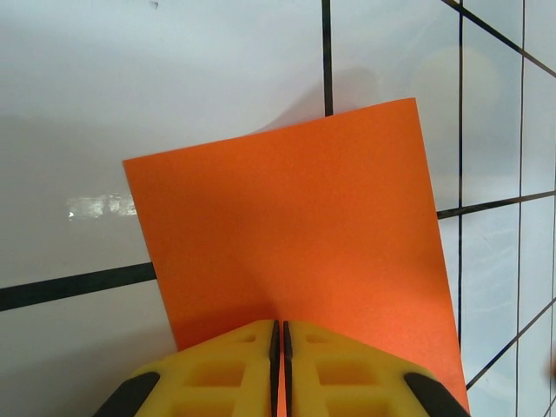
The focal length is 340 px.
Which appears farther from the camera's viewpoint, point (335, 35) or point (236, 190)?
point (335, 35)

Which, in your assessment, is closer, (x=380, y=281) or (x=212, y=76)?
(x=212, y=76)

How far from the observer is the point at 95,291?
0.068 meters

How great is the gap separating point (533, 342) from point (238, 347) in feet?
1.012

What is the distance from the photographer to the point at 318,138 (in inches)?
3.84

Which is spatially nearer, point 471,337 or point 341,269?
point 341,269

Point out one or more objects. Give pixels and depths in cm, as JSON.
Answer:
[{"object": "folded orange paper", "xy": [287, 226], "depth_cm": 9.5}]

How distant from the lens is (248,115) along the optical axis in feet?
0.295

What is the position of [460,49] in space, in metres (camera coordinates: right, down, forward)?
(0.092, -0.080, 0.170)

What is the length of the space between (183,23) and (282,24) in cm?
3.1

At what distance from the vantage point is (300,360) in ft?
0.225

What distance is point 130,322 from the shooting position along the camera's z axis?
0.239ft

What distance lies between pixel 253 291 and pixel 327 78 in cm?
7.0

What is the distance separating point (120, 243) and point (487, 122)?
0.207 m

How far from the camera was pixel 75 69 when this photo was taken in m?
0.064

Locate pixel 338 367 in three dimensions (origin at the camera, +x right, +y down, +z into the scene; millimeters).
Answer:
(13, 33, 71)

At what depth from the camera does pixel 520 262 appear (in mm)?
247

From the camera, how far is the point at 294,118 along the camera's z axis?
0.330ft
